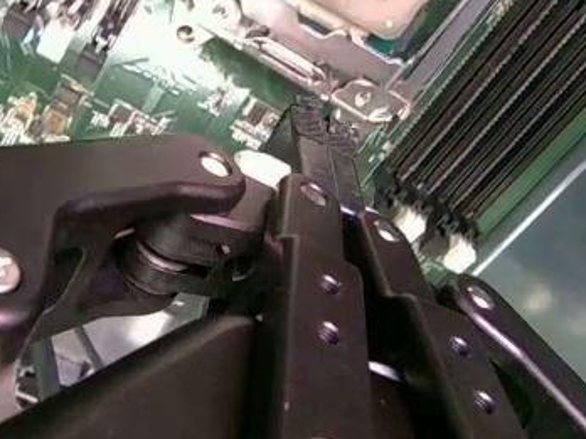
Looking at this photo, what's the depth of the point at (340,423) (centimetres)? About 7.1 centimetres.
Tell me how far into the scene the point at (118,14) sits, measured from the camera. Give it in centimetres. I'd say 17.9 centimetres.
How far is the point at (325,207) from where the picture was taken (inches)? Around 4.7 inches.
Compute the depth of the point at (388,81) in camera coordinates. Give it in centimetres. I'd say 19.2 centimetres.
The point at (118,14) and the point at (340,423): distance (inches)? Around 5.6 inches, point to point.
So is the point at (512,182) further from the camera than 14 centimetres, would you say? yes
